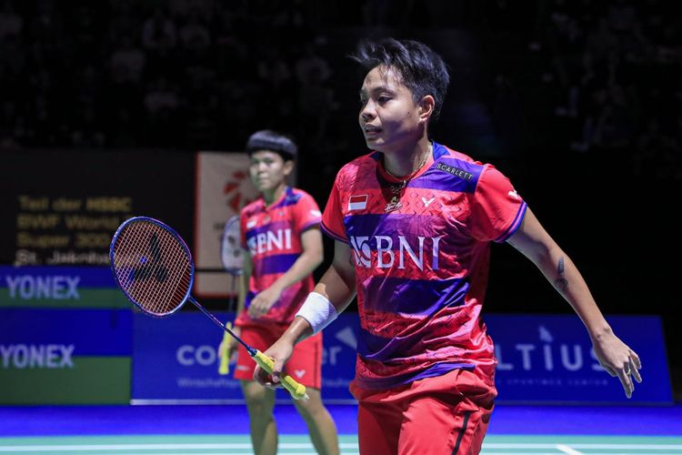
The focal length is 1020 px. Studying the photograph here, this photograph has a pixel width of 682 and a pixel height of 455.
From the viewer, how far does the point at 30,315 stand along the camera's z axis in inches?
328

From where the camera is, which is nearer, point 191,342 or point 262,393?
point 262,393

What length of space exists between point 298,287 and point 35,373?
13.3 ft

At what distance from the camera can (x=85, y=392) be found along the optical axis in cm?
832

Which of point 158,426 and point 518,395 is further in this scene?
point 518,395

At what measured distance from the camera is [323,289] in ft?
10.1

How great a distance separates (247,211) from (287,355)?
2.41 metres

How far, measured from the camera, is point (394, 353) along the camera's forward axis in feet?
9.14

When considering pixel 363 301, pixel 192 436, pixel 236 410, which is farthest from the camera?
pixel 236 410

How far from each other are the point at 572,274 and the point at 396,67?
75 cm

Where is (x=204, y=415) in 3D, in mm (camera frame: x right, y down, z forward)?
(-1043, 1430, 7789)

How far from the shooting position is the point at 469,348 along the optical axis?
279 cm

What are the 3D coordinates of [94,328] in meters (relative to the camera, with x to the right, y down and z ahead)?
(-2.03, 0.83, 8.41)

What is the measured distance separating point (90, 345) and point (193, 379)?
2.91 ft

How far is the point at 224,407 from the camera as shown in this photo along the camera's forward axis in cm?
829

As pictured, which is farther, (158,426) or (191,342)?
(191,342)

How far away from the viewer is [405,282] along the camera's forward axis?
279cm

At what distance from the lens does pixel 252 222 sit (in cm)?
516

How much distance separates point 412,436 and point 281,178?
264 centimetres

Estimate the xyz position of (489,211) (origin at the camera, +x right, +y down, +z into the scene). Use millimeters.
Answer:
(402, -43, 2768)

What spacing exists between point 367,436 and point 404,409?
5.7 inches

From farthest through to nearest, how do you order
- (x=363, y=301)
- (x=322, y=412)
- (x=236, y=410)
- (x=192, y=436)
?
(x=236, y=410) → (x=192, y=436) → (x=322, y=412) → (x=363, y=301)

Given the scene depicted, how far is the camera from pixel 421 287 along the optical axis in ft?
9.12
